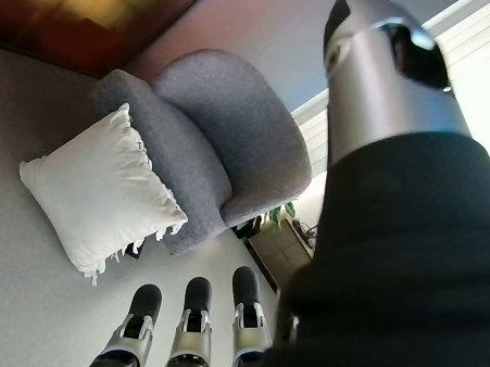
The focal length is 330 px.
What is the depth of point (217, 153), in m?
1.579
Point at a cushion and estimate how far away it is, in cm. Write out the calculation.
Position in the image: (97, 189)
Endpoints: (73, 139), (132, 242)
Size in pixels = √((132 − 73)² + (242 − 139)²) = 119 px
Physical size ≈ 34.8 cm
Depth = focal length × physical size ÷ size in pixels = 330 × 34.8 ÷ 119 = 96.5 cm
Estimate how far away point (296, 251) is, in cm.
245.3
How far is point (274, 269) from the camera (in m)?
2.537
